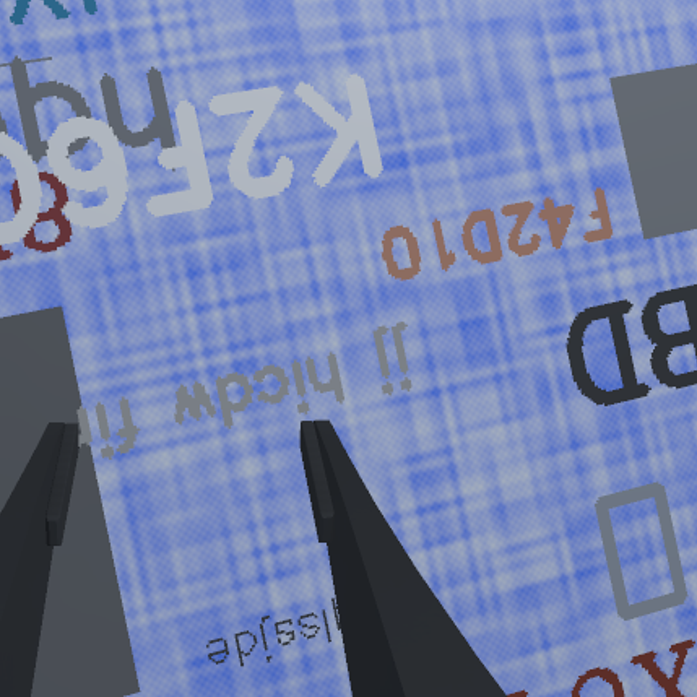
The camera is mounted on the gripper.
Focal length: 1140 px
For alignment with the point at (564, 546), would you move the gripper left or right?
Right.
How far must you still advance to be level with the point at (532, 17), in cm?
About 6.2 cm.
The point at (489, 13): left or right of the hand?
Right.
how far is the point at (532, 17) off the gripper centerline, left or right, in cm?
6.2 cm to the right.
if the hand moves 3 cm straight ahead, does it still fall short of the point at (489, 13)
Yes.
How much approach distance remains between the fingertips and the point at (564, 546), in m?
About 0.022 m.
